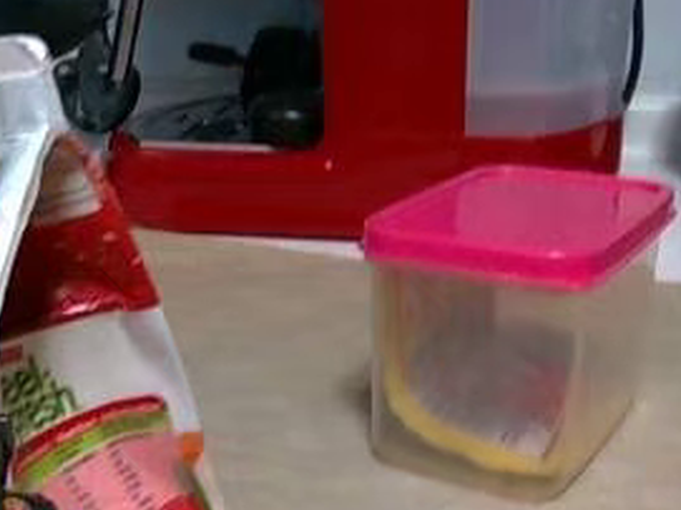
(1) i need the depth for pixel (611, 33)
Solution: 47.9cm
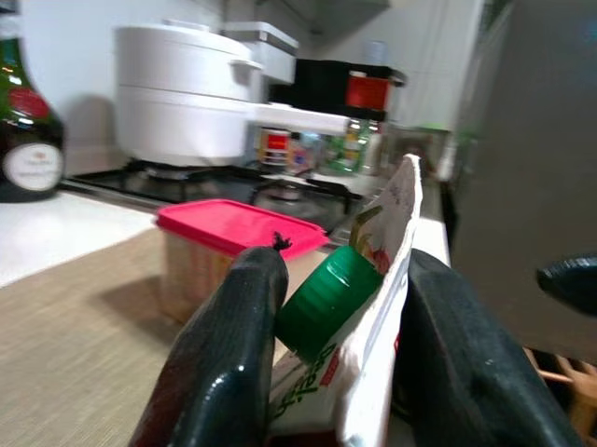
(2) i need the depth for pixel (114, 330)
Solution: 21.8cm
